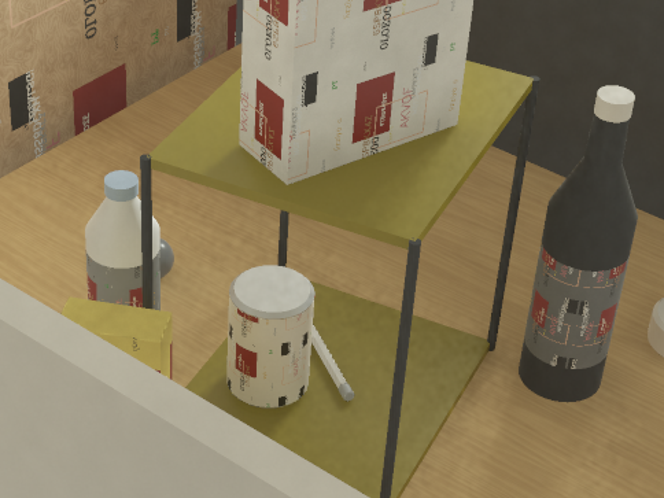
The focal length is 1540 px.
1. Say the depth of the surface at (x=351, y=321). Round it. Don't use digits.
One hundred forty-seven centimetres.
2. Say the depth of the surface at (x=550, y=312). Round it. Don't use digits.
One hundred thirty-six centimetres.
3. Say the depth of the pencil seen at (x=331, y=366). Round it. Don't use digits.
One hundred forty centimetres.
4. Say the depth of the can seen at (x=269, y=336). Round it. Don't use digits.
One hundred thirty-one centimetres.
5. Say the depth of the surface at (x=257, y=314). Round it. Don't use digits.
One hundred thirty centimetres.
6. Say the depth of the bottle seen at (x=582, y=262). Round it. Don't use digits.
One hundred thirty-two centimetres.
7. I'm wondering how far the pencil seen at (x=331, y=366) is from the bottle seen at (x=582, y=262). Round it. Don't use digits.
Twenty-five centimetres.
